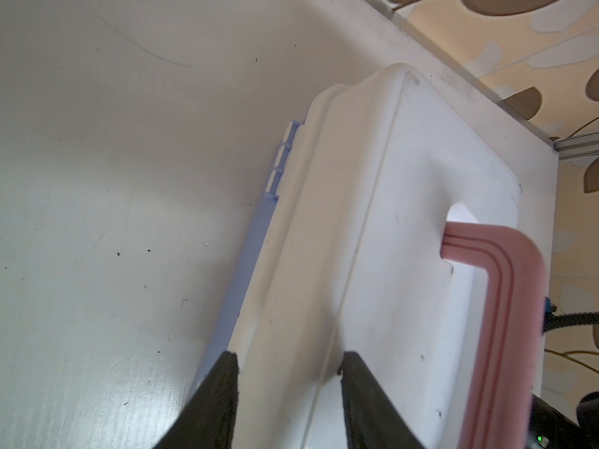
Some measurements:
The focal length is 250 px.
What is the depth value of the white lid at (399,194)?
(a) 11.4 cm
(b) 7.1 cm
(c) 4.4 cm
a
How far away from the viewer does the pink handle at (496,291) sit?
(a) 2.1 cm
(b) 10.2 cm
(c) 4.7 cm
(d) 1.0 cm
b
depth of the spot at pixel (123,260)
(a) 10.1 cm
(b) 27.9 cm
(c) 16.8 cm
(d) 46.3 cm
c
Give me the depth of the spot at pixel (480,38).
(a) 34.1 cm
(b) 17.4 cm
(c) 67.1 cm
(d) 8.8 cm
a
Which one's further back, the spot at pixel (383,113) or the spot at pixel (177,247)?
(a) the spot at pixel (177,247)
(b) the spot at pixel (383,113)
a
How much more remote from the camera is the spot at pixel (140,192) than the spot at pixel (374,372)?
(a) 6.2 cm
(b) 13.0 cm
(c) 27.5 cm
a
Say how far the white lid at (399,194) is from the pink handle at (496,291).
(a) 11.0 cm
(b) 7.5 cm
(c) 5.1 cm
c
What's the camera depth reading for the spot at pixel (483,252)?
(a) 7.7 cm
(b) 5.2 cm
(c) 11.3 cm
c
